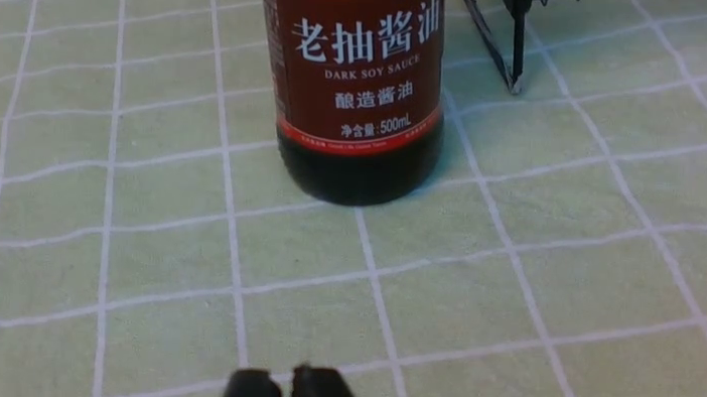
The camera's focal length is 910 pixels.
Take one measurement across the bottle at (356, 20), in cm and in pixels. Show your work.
Physical span ≈ 5.8 cm
Edges: (266, 20), (442, 20)
Span in the image = 442 - 266 = 176 px
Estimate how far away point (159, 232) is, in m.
0.344
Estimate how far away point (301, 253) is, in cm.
32.7
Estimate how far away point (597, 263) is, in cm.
30.7
